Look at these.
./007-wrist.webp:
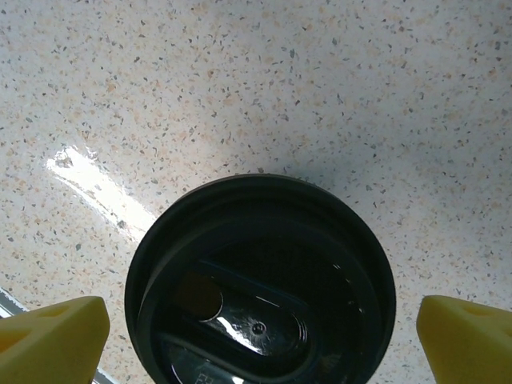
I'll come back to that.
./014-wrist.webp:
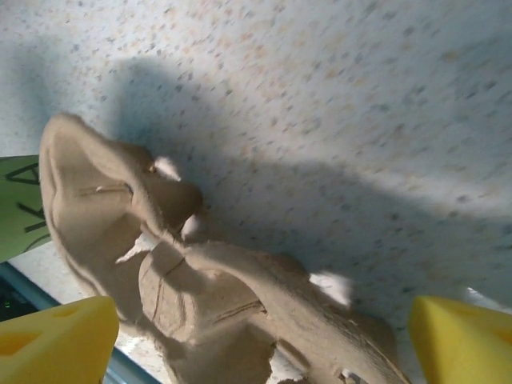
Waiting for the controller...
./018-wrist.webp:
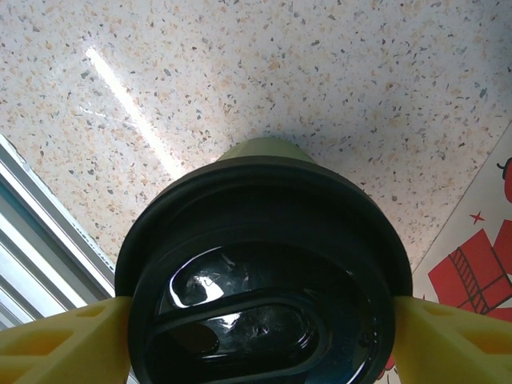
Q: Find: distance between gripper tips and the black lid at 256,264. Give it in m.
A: 0.022
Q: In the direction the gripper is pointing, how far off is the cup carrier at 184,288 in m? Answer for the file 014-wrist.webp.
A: 0.025
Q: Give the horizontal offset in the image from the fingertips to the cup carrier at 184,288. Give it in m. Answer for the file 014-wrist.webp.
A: left: 0.030
